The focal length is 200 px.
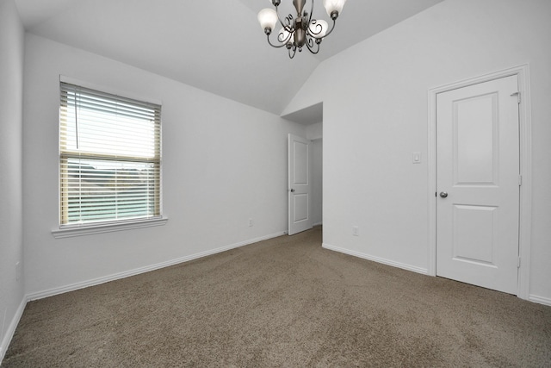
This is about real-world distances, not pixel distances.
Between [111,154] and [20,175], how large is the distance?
0.66m

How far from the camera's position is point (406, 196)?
2350mm

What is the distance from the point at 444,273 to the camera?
212 centimetres

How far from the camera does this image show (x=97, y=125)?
208 centimetres

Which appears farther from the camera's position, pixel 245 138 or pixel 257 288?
pixel 245 138

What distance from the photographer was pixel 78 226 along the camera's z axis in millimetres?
1939

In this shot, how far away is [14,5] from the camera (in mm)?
1469

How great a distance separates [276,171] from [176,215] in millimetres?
1946

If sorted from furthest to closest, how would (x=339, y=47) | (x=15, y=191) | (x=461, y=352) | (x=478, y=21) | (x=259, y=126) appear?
(x=259, y=126) > (x=339, y=47) > (x=478, y=21) > (x=15, y=191) > (x=461, y=352)

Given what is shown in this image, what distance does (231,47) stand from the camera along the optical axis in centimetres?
247

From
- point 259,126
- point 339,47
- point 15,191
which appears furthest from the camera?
point 259,126

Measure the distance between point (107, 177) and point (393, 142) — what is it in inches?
129

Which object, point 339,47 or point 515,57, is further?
point 339,47

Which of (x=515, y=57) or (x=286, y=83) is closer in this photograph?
(x=515, y=57)

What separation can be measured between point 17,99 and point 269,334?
2571 millimetres

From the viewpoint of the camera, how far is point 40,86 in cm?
179

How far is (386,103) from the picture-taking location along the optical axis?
98.2 inches

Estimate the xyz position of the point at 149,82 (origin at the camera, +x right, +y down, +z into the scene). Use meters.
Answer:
(-1.50, -1.21, 2.40)

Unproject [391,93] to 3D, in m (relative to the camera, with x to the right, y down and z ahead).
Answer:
(1.42, -1.11, 2.46)

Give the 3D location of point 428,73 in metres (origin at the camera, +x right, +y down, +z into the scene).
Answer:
(1.67, -1.20, 2.19)

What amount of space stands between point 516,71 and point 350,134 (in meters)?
1.52

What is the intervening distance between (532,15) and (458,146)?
112 cm

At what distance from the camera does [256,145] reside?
3.55 meters
